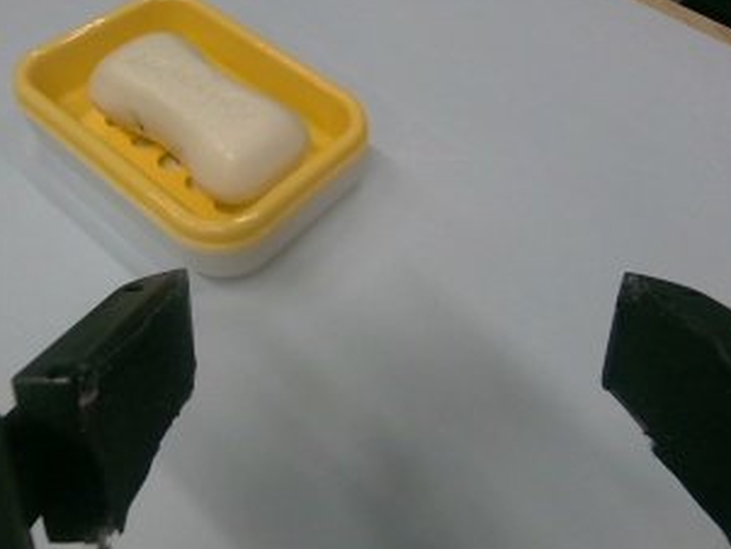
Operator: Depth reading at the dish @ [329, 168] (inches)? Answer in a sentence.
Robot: It's about 7.9 inches away.
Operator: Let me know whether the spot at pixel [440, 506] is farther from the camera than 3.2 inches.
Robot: yes
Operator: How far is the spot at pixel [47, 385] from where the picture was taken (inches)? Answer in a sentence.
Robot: It's roughly 2.4 inches from the lens.
